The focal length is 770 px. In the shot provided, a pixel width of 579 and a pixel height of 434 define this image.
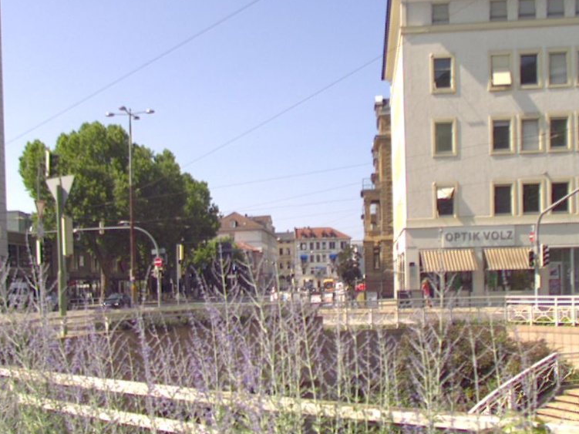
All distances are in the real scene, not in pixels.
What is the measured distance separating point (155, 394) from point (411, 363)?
8.00 m

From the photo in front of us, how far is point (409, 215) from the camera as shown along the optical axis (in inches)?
1830

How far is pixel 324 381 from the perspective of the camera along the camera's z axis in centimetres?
2342

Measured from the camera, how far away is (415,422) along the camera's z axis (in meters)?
21.8

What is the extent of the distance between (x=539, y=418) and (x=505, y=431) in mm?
939

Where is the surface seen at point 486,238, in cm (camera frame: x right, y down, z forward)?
(1138, 131, 4618)

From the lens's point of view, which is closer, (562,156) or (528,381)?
(528,381)

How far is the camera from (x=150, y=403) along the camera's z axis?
732 inches

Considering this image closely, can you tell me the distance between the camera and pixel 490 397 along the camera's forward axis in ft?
67.6

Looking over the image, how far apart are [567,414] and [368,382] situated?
233 inches

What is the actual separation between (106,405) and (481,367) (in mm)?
10275

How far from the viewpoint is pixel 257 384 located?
2195 cm

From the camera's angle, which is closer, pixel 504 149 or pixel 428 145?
pixel 428 145

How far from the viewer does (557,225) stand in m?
46.4

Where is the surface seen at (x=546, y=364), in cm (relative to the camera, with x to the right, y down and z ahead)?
(692, 392, 2133)

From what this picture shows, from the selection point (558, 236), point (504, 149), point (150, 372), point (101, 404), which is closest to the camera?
point (101, 404)

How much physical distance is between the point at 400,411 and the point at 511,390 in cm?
308

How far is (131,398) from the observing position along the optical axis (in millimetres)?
17922

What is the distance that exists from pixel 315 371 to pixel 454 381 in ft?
14.1

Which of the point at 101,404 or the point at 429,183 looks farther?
the point at 429,183

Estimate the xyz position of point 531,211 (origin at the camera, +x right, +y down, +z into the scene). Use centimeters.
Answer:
(1607, -19, 5352)

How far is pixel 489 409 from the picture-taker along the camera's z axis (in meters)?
20.1

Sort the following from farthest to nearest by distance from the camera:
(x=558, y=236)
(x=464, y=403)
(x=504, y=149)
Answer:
1. (x=504, y=149)
2. (x=558, y=236)
3. (x=464, y=403)
